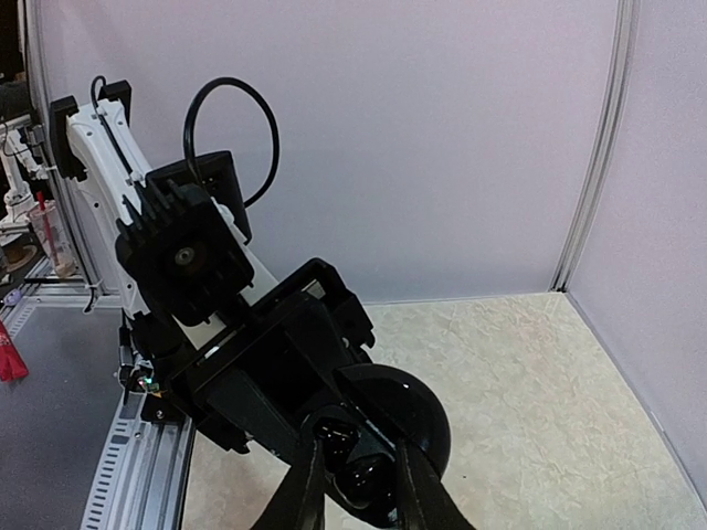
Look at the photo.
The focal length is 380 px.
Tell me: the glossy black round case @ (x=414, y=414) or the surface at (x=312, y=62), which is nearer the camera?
The glossy black round case @ (x=414, y=414)
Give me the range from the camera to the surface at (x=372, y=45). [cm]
Approx. 49.9cm
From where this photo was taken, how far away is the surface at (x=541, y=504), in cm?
Approx. 37.0cm
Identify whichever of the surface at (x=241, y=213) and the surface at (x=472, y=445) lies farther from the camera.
The surface at (x=472, y=445)
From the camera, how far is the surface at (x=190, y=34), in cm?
Approx. 45.6cm
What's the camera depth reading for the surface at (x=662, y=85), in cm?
Approx. 42.9cm
